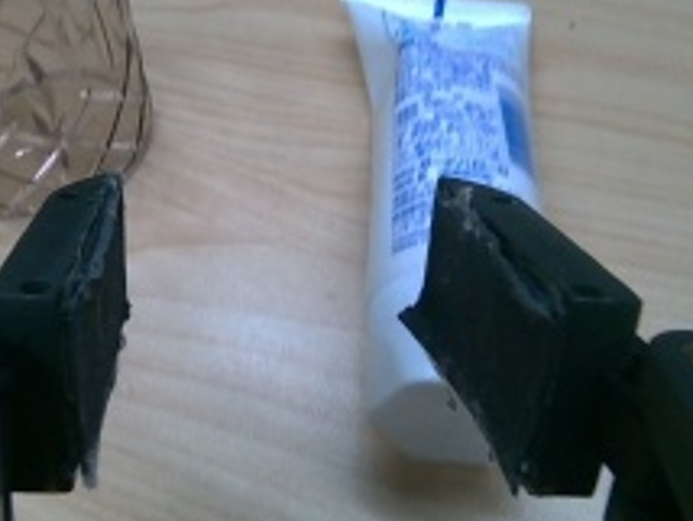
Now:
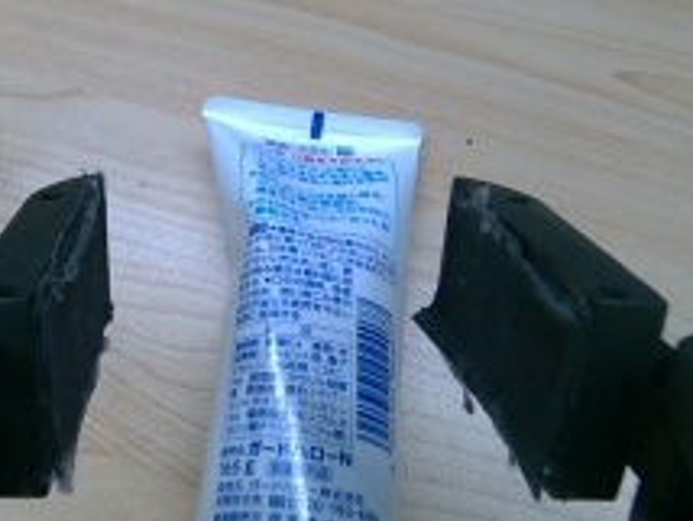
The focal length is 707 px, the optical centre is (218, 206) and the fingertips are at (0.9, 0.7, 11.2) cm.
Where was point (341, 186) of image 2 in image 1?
[463, 53]
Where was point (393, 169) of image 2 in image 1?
[507, 40]
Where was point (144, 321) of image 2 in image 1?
[298, 154]
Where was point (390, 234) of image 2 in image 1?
[512, 87]
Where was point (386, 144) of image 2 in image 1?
[501, 20]
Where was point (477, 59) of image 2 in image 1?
out of view
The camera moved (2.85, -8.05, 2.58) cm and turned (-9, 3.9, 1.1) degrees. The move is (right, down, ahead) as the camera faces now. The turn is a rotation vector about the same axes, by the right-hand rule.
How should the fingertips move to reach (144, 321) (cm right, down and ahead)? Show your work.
In image 1: (298, 154)
Lens distortion: small
Without the rotation = (298, 154) rotated by (9, -3.9, -1.1) degrees = (249, 40)
Disparity in y = 40 - 321 = -281 px
Pixels from centre = 40 - 206 = -166 px
Depth = (focal length · move down - pixels from centre · move ahead) / disparity = (707 · (-8.05) - (-166) · 2.58) / (-281) = (-5691.35 - (-428.28)) / (-281) = -5263.07 / (-281) = 18.7 cm
Right of the camera = (x - centre x) · depth / focal length = (144 - 218) · 18.7 / 707 = -2.0 cm
Down from the camera = (y - centre y) · depth / focal length = (321 - 206) · 18.7 / 707 = 3.0 cm
From the fingertips = (right, down, depth) - fingertips = (-2.0, 3.0, 18.7) - (0.9, 0.7, 11.2) = (-2.9, 2.3, 7.5) cm
Between the fingers? no
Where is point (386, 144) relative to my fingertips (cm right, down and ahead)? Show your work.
In image 1: (501, 20)
Lens distortion: small
Without the rotation = (501, 20) rotated by (9, -3.9, -1.1) degrees = (456, -104)
Disparity in y = -104 - 144 = -248 px
Pixels from centre = -104 - 206 = -310 px
Depth = (focal length · move down - pixels from centre · move ahead) / disparity = (707 · (-8.05) - (-310) · 2.58) / (-248) = (-5691.35 - (-799.8)) / (-248) = -4891.55 / (-248) = 19.7 cm
Right of the camera = (x - centre x) · depth / focal length = (386 - 218) · 19.7 / 707 = 4.7 cm
Down from the camera = (y - centre y) · depth / focal length = (144 - 206) · 19.7 / 707 = -1.7 cm
From the fingertips = (right, down, depth) - fingertips = (4.7, -1.7, 19.7) - (0.9, 0.7, 11.2) = (3.8, -2.4, 8.5) cm
Between the fingers? no
